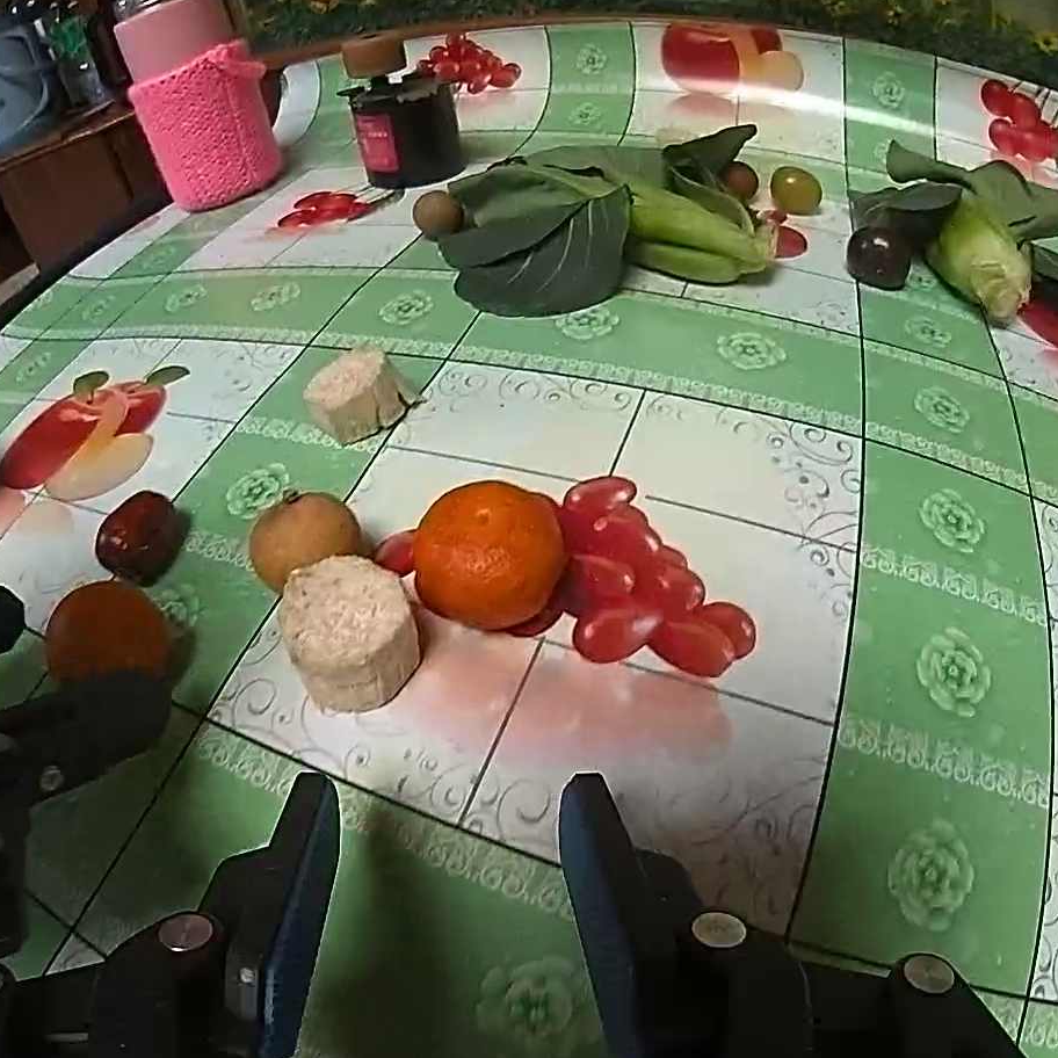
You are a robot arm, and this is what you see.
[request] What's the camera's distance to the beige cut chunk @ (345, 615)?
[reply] 0.151 m
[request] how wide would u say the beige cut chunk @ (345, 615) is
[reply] 0.027 m
